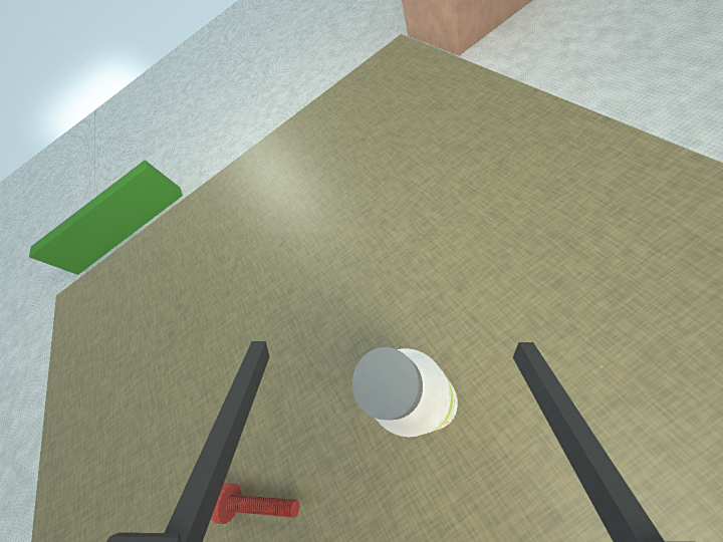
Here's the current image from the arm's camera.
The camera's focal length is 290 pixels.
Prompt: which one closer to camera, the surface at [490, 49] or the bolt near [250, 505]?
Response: bolt near [250, 505]

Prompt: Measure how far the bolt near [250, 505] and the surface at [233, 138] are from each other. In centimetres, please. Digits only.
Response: 216.4

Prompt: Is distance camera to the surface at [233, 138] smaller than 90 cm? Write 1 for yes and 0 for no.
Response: 0

